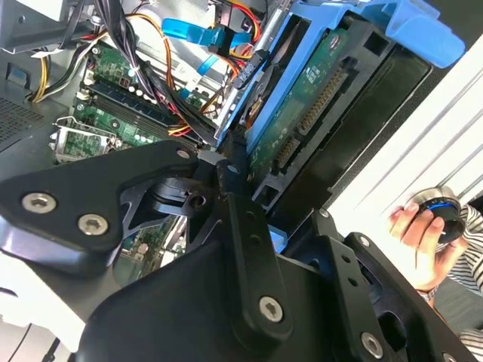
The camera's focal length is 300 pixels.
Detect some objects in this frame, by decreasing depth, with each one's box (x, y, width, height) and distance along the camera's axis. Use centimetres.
1. green motherboard: [113, 216, 72, 71]; 44.2 cm
2. green motherboard: [73, 101, 88, 45]; 37.1 cm
3. green motherboard: [93, 44, 45, 45]; 32.9 cm
4. green motherboard: [249, 29, 98, 151]; 11.2 cm

